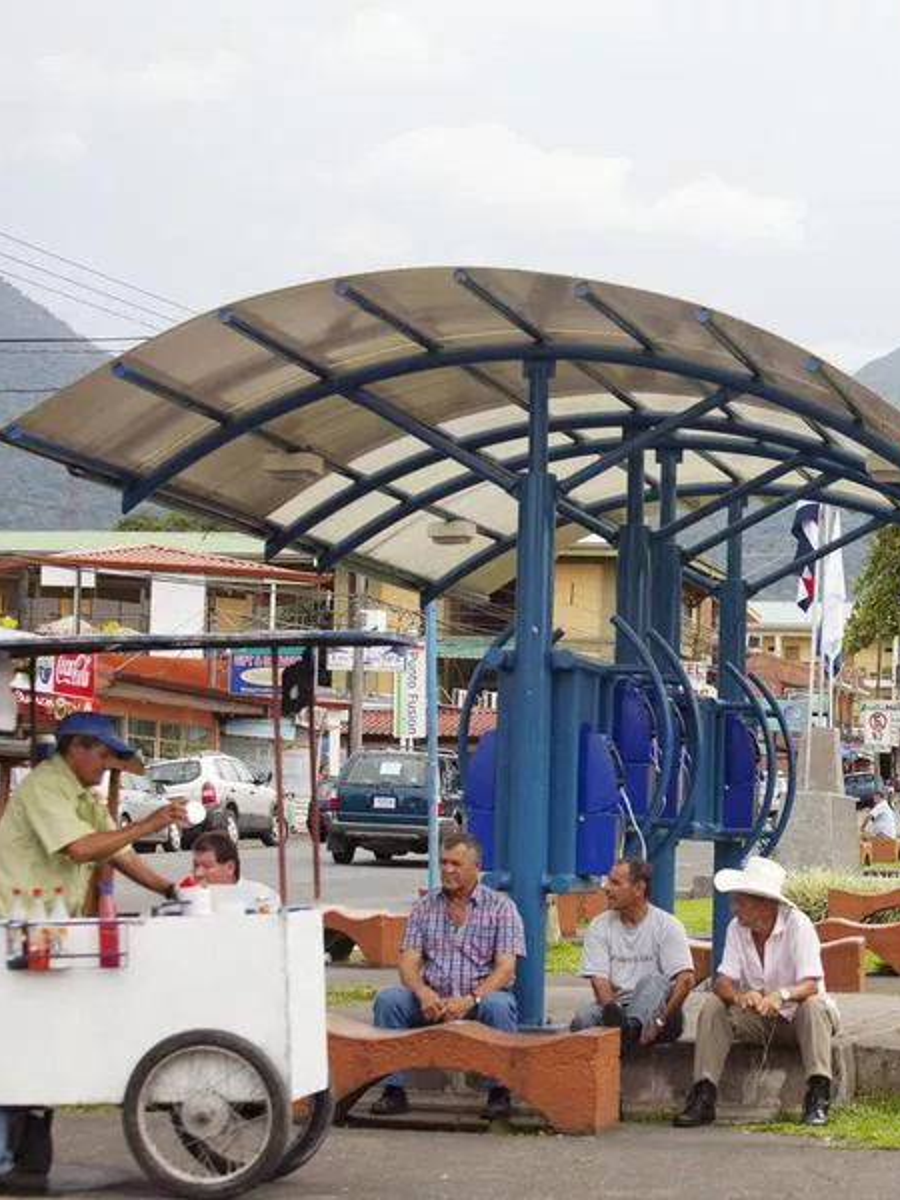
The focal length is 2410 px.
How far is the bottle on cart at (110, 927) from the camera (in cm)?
832.8
